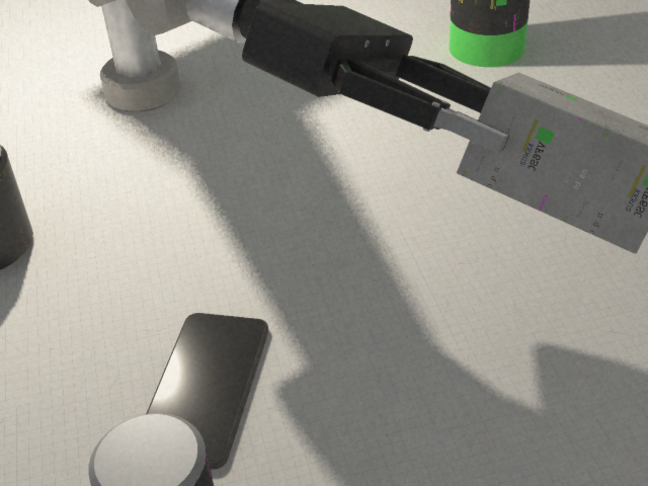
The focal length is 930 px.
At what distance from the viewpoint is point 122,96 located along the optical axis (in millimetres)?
1005

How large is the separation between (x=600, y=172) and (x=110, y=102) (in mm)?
625

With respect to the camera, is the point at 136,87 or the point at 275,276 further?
the point at 136,87

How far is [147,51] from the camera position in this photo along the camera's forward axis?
99.5cm

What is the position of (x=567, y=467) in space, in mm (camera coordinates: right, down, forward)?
(169, 156, 644)

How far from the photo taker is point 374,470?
2.134 feet

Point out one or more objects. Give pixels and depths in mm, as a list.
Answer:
- phone (212, 377): 712 mm
- box (565, 159): 564 mm

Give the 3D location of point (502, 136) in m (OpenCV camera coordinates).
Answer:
(0.108, -0.065, 0.562)

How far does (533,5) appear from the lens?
3.808ft

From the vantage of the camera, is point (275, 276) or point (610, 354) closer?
point (610, 354)

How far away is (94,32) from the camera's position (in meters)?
1.165

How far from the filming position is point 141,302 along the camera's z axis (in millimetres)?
791

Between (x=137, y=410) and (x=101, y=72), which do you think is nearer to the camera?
(x=137, y=410)

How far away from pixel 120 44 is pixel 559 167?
22.58 inches

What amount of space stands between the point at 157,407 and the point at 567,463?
299 millimetres

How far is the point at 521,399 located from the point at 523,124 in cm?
22.7

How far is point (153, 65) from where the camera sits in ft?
3.315

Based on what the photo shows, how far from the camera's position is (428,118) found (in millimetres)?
566
